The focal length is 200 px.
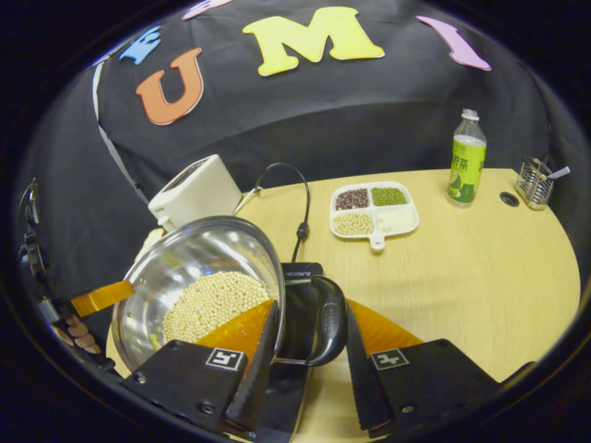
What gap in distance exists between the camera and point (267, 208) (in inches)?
18.78

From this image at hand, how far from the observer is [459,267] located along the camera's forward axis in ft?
0.680

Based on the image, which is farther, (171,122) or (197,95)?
(171,122)

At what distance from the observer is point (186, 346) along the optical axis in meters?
0.065

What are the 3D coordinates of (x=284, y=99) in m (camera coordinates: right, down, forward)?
(-0.036, -0.384, 0.454)

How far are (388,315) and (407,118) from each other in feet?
1.776

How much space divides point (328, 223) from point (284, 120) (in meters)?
0.367

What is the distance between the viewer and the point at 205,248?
24.0 centimetres

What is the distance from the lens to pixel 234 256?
22.7 cm

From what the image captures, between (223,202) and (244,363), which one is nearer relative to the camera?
(244,363)

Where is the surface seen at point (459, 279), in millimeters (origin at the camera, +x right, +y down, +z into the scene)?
(228, 91, 194)

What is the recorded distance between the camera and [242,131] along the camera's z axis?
1.755 feet

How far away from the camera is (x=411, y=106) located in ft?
1.256

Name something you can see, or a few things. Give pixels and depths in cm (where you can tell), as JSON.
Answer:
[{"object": "steel pot", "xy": [201, 253], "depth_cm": 24.2}, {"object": "white toaster", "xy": [194, 191], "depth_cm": 36.0}, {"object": "black induction cooktop", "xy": [301, 274]}, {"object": "wooden table", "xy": [465, 277], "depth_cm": 19.1}, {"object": "wire holder", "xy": [534, 184]}, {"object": "green bottle", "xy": [466, 159], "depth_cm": 21.6}]

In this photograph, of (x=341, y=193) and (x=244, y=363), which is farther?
(x=341, y=193)

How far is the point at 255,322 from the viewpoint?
0.107 m

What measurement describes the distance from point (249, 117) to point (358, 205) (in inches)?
16.93

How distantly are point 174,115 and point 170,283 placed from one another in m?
0.606
